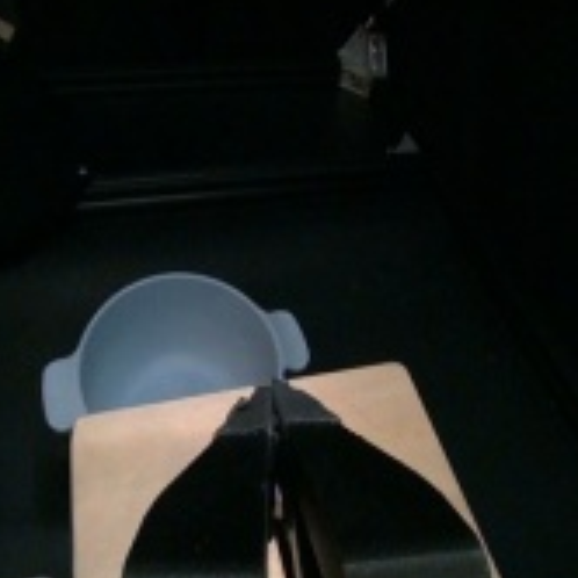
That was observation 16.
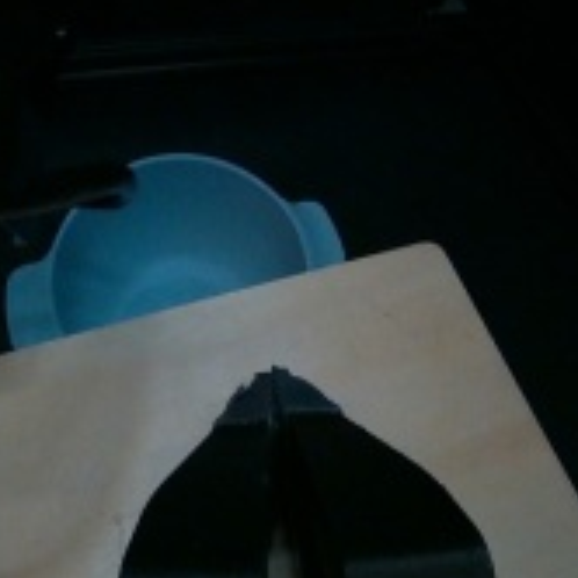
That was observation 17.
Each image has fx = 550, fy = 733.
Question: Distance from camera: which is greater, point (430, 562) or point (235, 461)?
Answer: Comparing how far point (430, 562) and point (235, 461) are from the camera, the farther is point (235, 461).

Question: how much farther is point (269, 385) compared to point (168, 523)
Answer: With point (168, 523) set to zero depth, point (269, 385) sits at 51 mm.

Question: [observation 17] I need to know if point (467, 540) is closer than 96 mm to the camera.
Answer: yes

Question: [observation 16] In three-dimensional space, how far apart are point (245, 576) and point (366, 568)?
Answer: Straight-line distance, point (245, 576) to point (366, 568): 16 mm.

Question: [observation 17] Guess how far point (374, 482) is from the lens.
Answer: From the lens, point (374, 482) is about 90 mm away.

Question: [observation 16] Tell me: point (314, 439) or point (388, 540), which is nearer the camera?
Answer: Looking at point (314, 439) and point (388, 540), what sits nearer the lens is point (388, 540).

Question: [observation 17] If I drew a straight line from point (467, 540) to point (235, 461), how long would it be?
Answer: The vector from point (467, 540) to point (235, 461) has a length of 40 mm.

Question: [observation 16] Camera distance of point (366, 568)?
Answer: Judging by eye, point (366, 568) is 72 mm from the camera.

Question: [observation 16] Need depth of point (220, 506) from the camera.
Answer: The distance between the lens and point (220, 506) is 84 mm.

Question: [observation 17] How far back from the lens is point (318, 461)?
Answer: The camera is separated from point (318, 461) by 97 mm.

